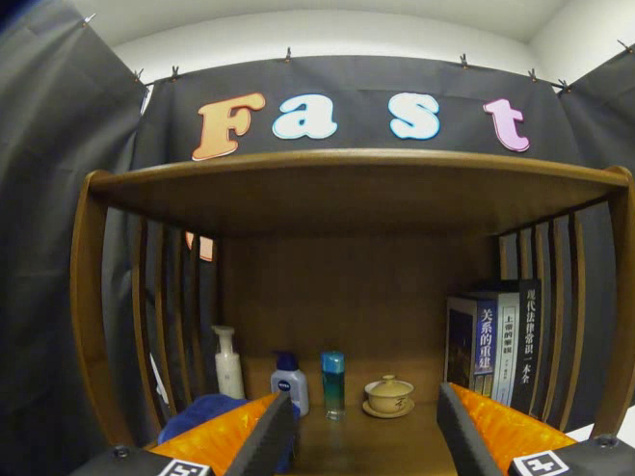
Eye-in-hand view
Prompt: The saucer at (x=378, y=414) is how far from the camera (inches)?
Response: Approximately 17.7 in.

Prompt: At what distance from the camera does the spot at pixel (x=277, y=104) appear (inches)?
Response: 43.5 in, roughly.

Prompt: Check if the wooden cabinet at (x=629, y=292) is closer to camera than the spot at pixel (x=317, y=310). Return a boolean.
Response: true

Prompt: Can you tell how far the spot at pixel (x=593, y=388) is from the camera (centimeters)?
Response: I'd estimate 67.4 cm.

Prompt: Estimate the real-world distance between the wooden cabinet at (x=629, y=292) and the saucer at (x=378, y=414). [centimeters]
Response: Looks like 44.4 cm.

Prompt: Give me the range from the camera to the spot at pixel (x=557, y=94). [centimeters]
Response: 113.8 cm or so.

